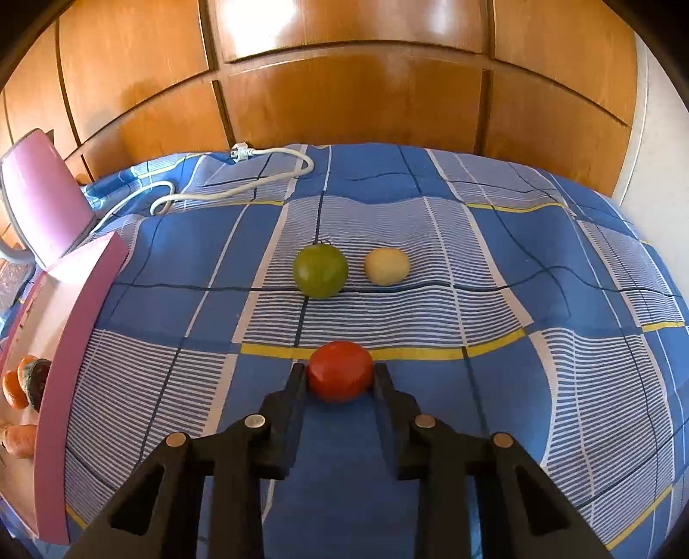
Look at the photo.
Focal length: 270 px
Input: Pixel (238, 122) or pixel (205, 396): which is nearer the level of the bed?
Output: pixel (205, 396)
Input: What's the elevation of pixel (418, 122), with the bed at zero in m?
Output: 0.038
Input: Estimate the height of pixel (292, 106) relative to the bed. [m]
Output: 0.071
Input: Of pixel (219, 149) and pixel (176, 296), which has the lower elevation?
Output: pixel (176, 296)
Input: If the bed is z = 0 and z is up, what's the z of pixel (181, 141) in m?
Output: 0.060
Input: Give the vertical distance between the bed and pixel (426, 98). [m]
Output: 0.078
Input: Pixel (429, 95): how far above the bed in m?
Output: 0.083
